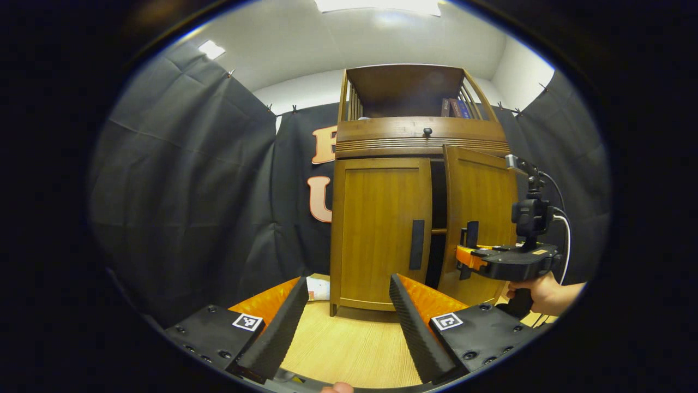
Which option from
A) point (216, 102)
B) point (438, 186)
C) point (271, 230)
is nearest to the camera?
point (438, 186)

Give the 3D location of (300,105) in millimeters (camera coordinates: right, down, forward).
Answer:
(-421, -952, 1301)

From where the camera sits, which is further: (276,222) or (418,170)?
(276,222)

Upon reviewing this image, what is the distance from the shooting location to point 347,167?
51.7 centimetres

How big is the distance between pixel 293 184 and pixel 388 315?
3.490 feet

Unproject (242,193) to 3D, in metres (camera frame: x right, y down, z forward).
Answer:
(-0.635, -0.041, 0.918)

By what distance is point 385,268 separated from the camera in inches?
18.15

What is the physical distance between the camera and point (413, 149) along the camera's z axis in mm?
465

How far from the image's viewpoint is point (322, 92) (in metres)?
1.92

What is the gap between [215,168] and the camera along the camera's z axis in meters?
0.71

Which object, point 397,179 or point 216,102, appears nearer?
point 397,179

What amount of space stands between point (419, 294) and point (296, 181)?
117.2cm

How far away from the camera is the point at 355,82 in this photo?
74.3 cm

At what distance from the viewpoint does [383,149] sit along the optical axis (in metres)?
0.49

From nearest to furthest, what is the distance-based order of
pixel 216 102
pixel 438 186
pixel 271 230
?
pixel 438 186
pixel 216 102
pixel 271 230

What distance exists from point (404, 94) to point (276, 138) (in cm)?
101.3

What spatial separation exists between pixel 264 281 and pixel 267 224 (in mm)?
452

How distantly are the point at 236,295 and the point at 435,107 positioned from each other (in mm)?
1762

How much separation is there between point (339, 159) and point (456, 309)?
0.53 meters

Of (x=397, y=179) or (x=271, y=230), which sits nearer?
(x=397, y=179)

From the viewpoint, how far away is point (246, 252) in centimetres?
89.5

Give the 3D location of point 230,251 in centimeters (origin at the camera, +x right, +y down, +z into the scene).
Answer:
(-66.7, 33.5, 79.1)

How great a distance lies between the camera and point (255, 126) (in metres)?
1.01
